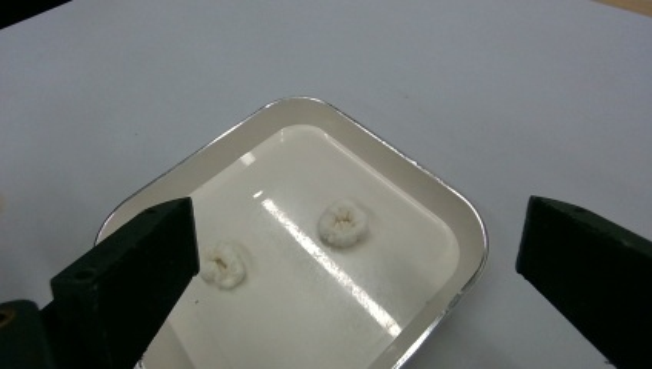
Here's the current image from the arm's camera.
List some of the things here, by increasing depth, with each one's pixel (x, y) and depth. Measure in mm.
white cotton ball: [222, 265]; 163 mm
white cotton ball: [343, 223]; 164 mm
white metal tray: [263, 185]; 194 mm

